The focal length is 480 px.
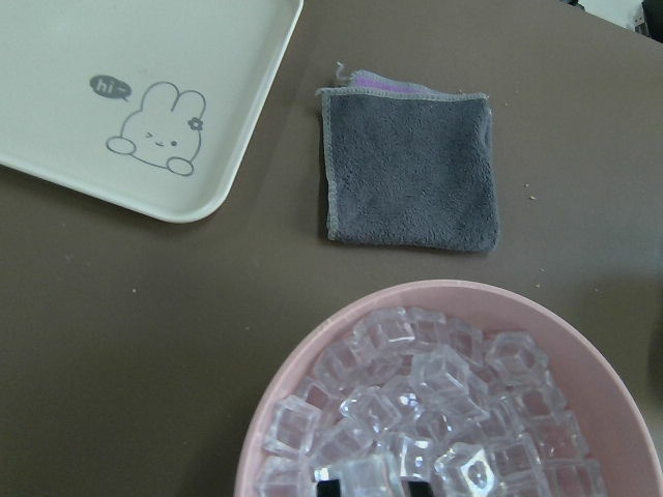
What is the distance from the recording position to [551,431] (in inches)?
10.18

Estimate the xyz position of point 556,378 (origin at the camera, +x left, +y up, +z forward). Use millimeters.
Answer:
(-121, -71, 260)

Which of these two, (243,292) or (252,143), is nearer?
(243,292)

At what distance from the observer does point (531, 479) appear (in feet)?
0.83

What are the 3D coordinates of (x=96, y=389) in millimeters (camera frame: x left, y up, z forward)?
(143, -87, 290)

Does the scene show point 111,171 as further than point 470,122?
No

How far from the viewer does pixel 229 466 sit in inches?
11.41

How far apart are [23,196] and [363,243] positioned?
22.6 cm

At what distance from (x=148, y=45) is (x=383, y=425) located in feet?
1.00

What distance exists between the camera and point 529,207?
1.196 ft

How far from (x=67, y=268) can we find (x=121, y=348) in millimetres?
62

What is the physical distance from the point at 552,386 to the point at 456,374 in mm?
54

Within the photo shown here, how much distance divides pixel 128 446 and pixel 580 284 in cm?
32.6

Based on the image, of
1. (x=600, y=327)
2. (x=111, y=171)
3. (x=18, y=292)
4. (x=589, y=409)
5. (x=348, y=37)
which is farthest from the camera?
(x=348, y=37)

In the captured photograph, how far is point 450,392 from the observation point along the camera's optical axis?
257mm

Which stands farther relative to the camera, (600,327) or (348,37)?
(348,37)

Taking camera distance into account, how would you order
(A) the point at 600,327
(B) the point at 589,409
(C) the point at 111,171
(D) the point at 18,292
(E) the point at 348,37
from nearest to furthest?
(B) the point at 589,409 → (D) the point at 18,292 → (C) the point at 111,171 → (A) the point at 600,327 → (E) the point at 348,37

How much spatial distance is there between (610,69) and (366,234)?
0.27m

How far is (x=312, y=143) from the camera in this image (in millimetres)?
350

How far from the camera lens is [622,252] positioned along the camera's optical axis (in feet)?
1.20

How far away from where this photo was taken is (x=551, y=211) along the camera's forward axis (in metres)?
0.37

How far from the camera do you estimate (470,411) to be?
0.26 metres

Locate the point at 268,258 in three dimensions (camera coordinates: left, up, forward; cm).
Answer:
(4.3, -0.8, 32.5)
